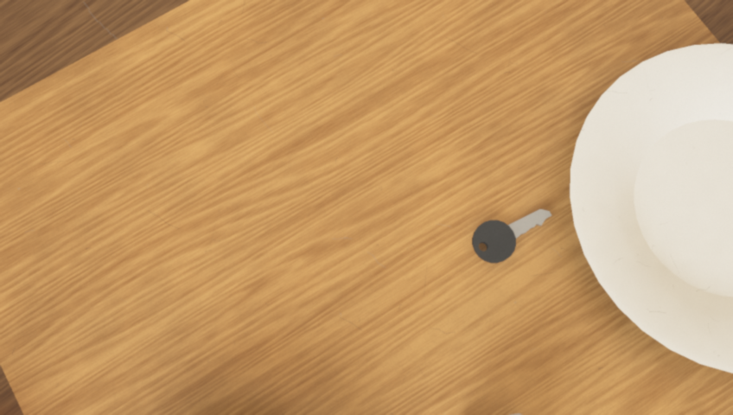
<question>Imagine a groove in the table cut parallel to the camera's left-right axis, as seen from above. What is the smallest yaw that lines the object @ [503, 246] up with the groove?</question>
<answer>around 43 deg</answer>
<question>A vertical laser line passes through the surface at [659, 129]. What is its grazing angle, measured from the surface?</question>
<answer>around 61 deg</answer>
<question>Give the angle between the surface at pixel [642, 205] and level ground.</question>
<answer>around 0 deg</answer>
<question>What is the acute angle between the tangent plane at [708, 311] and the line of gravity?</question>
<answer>around 62 deg</answer>
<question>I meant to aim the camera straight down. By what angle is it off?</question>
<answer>around 13 deg</answer>
